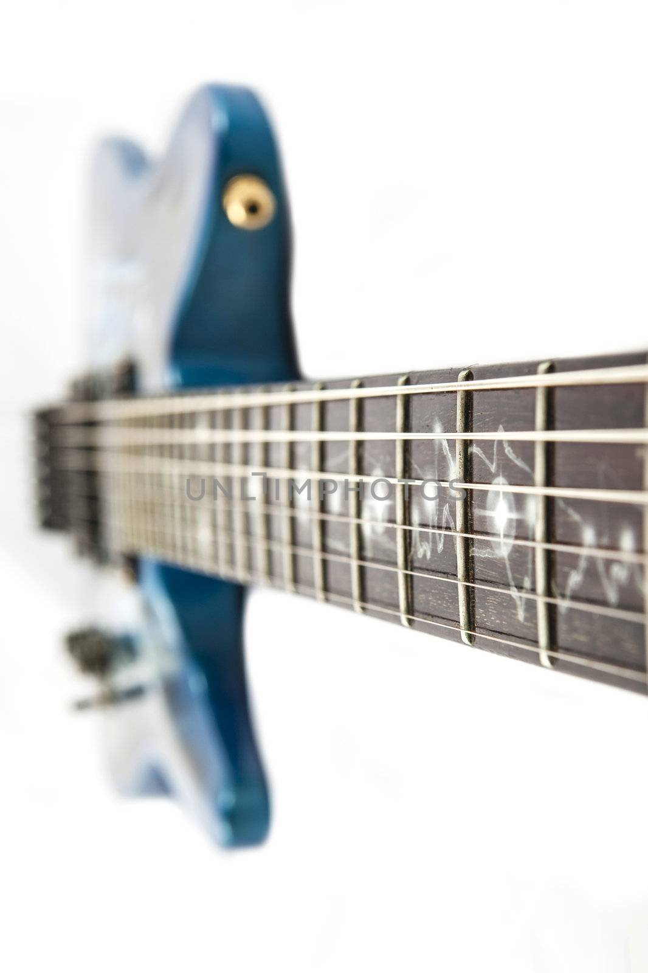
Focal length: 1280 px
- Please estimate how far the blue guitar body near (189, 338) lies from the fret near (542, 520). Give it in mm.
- 188 mm
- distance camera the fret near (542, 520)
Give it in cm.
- 22.5 cm
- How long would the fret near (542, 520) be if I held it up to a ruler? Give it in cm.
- 5.4 cm
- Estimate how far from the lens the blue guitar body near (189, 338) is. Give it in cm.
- 38.8 cm
